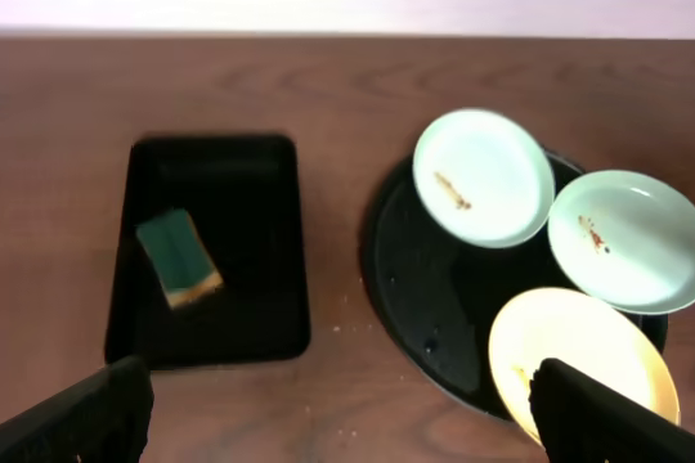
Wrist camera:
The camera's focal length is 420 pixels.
Q1. On a crowded shelf, which would be harder to squeeze into a gap, the green sponge at pixel column 167, row 236 or the small rectangular black tray at pixel column 225, row 178?
A1. the small rectangular black tray

Q2. The left gripper takes the small rectangular black tray at pixel column 225, row 178 and the right gripper takes the green sponge at pixel column 167, row 236, both held across their width. Which gripper is opened further, left arm or right arm?
A2. left arm

